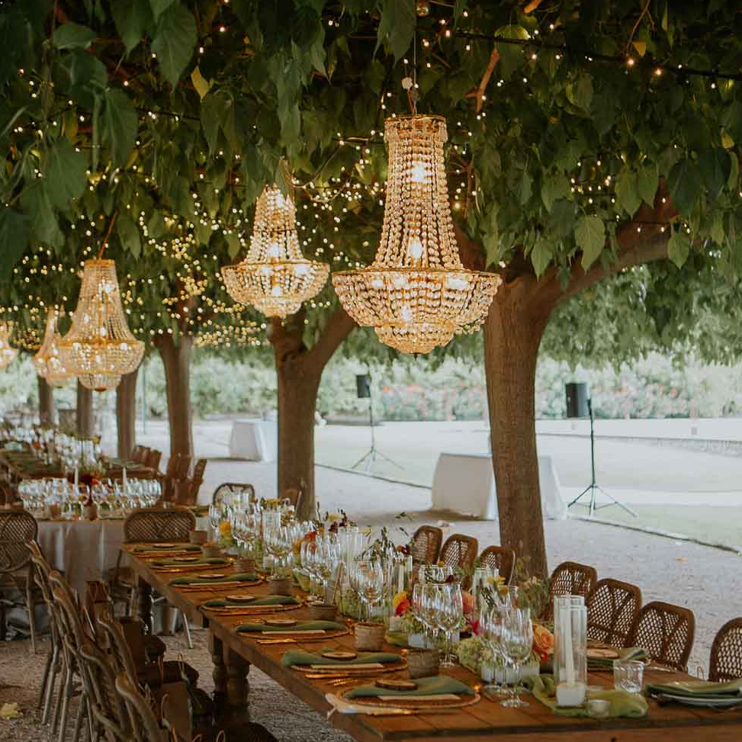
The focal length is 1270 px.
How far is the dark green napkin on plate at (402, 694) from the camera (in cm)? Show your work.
Endpoints: (344, 697), (475, 690)
Physical size ≈ 41.1 cm
Size in the image = √((475 - 344)² + (697 - 690)²) = 131 px
Depth = focal length × physical size / size in the image = 1270 × 41.1 / 131 = 398.5 cm
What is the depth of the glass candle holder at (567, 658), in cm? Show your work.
Endpoints: (569, 594), (571, 708)
Physical size ≈ 35.3 cm
Size in the image = √((571 - 569)² + (708 - 594)²) = 114 px
Depth = focal length × physical size / size in the image = 1270 × 35.3 / 114 = 393.3 cm
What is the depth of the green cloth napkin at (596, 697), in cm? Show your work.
Endpoints: (530, 690), (647, 713)
Physical size ≈ 35.0 cm
Size in the image = √((647 - 530)² + (713 - 690)²) = 119 px
Depth = focal length × physical size / size in the image = 1270 × 35.0 / 119 = 373.5 cm
